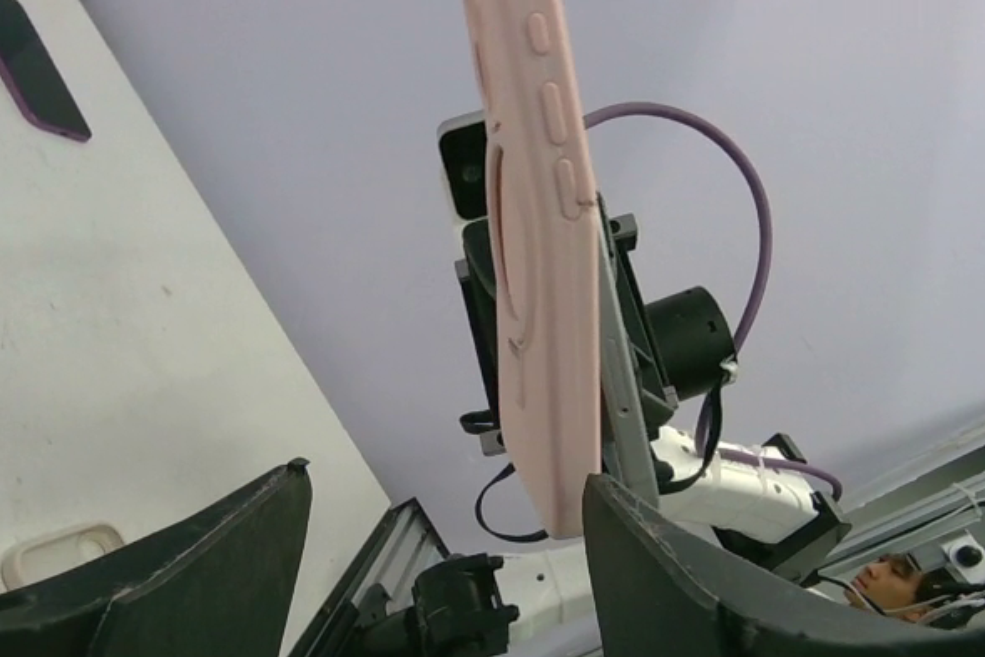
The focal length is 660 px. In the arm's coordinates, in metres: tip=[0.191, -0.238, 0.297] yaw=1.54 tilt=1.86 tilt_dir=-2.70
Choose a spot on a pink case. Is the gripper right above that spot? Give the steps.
Pink case: pixel (540, 176)
Spot straight below the gripper: (442, 484)
Offset right in the image ~ -0.045 m (measured in the arm's xy plane; from this camera angle, the point appears right of the landing spot)
Offset up in the image ~ 0.000 m
Image right, in the arm's axes = (cos(yaw), sin(yaw)) = (cos(1.54), sin(1.54)) = (0.031, 1.000)
Image up, in the arm's axes = (-sin(yaw), cos(yaw)) = (-1.000, 0.031)
Move = offset right * image right + offset up * image up = -0.045 * (0.031, 1.000) + 0.000 * (-1.000, 0.031) = (-0.001, -0.045) m
Target = tip + move = (0.191, -0.238) + (-0.001, -0.045) = (0.190, -0.283) m
Length of the move = sqrt((-0.001)**2 + (-0.045)**2) = 0.045 m
Lined up (within 0.02 m)? 0.045 >= 0.02, so no
